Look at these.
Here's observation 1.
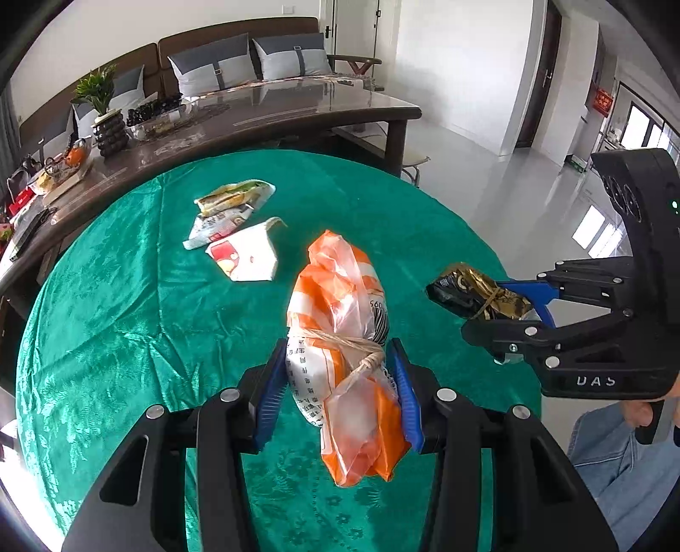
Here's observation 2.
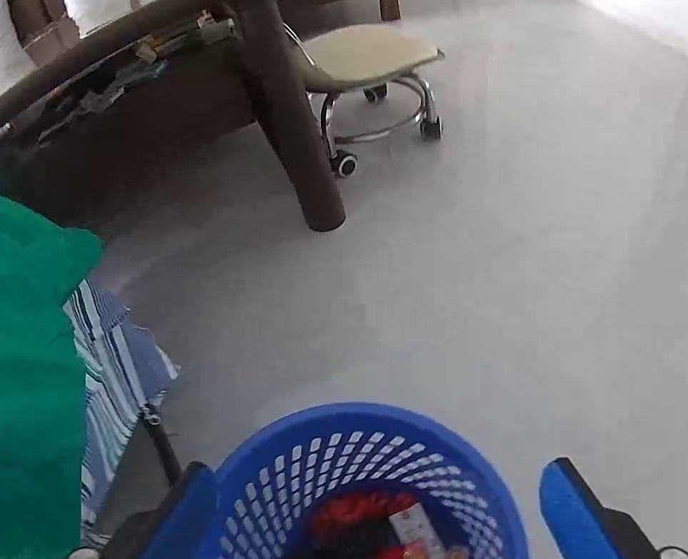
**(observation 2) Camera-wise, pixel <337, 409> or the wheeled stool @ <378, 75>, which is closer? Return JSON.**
{"value": "pixel <337, 409>"}

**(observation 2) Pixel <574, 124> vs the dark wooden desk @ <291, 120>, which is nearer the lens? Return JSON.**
{"value": "dark wooden desk @ <291, 120>"}

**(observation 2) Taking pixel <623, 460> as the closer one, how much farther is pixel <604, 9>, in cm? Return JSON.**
{"value_cm": 106}

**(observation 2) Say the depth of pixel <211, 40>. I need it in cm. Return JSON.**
{"value_cm": 82}

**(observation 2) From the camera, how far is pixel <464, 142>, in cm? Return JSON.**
{"value_cm": 90}

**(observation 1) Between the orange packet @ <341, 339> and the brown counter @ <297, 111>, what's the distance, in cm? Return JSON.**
{"value_cm": 59}

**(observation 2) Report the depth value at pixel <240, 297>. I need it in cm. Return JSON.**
{"value_cm": 72}

